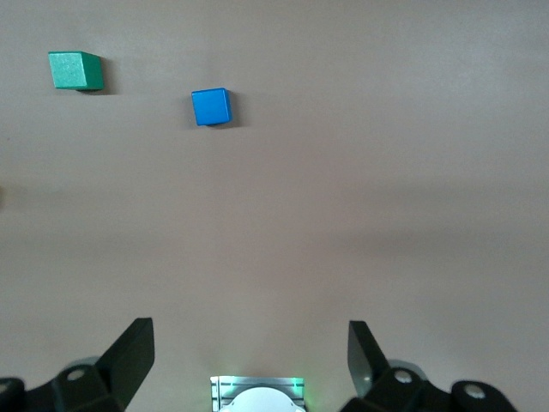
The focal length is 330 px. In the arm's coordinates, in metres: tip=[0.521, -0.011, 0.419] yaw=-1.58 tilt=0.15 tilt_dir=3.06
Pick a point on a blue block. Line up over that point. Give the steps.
Blue block: at (212, 103)
Spot straight below the gripper: (270, 178)
Offset right in the image ~ -0.082 m
Offset up in the image ~ 0.123 m
Image right, in the arm's axes = (cos(yaw), sin(yaw)) = (cos(-1.58), sin(-1.58)) = (-0.009, -1.000)
Image up, in the arm's axes = (-sin(yaw), cos(yaw)) = (1.000, -0.009)
Move = offset right * image right + offset up * image up = -0.082 * (-0.009, -1.000) + 0.123 * (1.000, -0.009) = (0.124, 0.081) m
New position = tip + move = (0.521, -0.011) + (0.124, 0.081) = (0.645, 0.070) m
Length of the move = sqrt(0.124**2 + 0.081**2) = 0.148 m
Lined up to begin with (within 0.02 m)? 0.148 >= 0.02, so no
